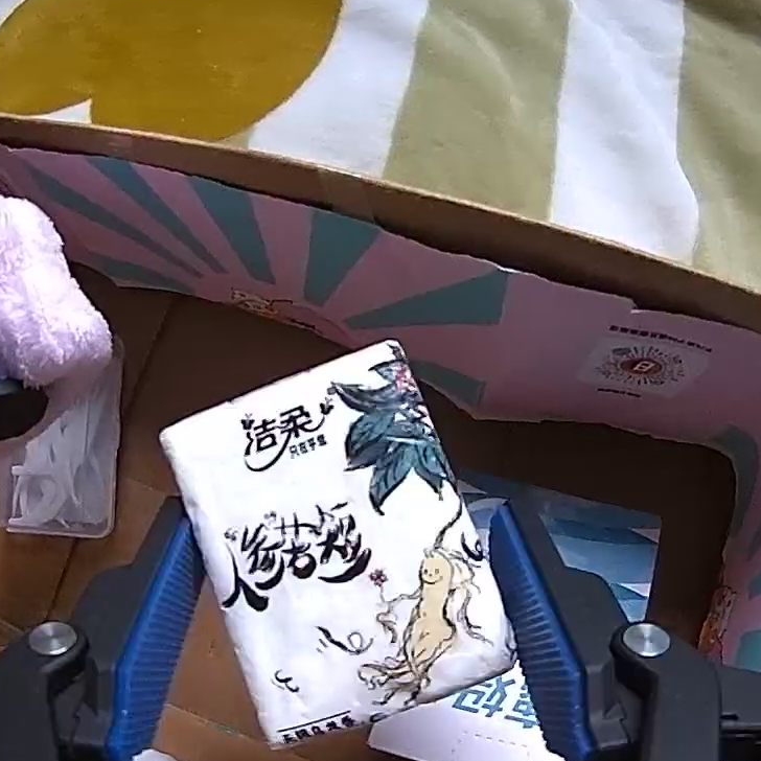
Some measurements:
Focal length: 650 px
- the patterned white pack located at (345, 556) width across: 1.6 in
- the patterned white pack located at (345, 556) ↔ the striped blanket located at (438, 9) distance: 11.0 in
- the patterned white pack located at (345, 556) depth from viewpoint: 3.6 in
